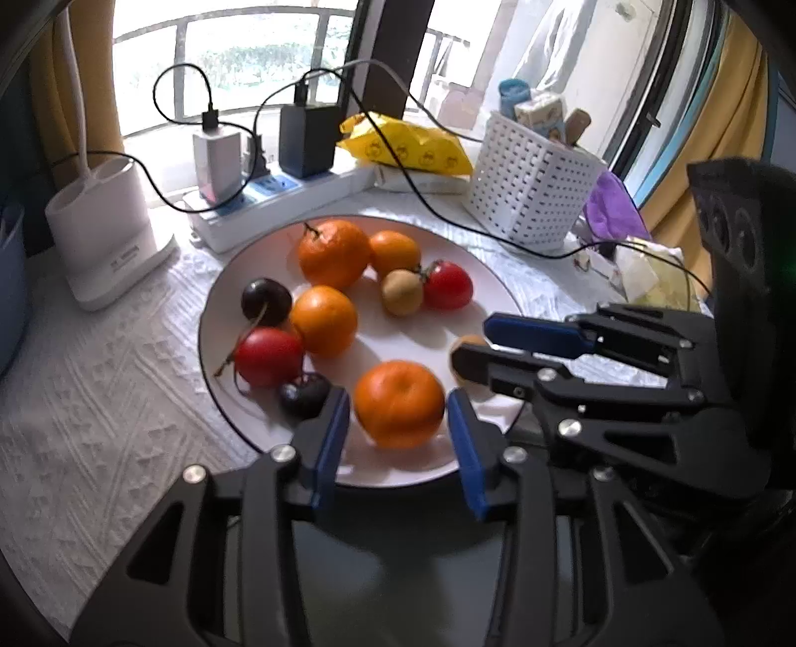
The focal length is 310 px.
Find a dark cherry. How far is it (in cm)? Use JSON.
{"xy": [304, 394], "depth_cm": 11.5}
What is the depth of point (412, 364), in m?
0.118
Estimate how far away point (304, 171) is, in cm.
22.9
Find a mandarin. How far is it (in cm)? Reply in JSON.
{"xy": [399, 403], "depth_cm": 10.2}
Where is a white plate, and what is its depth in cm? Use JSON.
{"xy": [219, 304], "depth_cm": 13.7}
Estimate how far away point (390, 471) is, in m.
0.107
